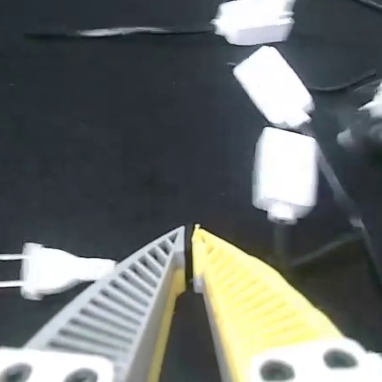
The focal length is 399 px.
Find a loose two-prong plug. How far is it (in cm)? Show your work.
Position in the image: (46, 271)
Edges: (44, 295), (54, 248)
Size in pixels = sqrt((54 - 44)^2 + (295 - 248)^2) = 48 px
True size ≈ 2.1 cm
Distance = focal length * true size / size in pixels = 399 * 2.1 / 48 = 17.5 cm
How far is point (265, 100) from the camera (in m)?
0.256
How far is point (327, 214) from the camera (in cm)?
24.0
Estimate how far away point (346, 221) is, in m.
0.240
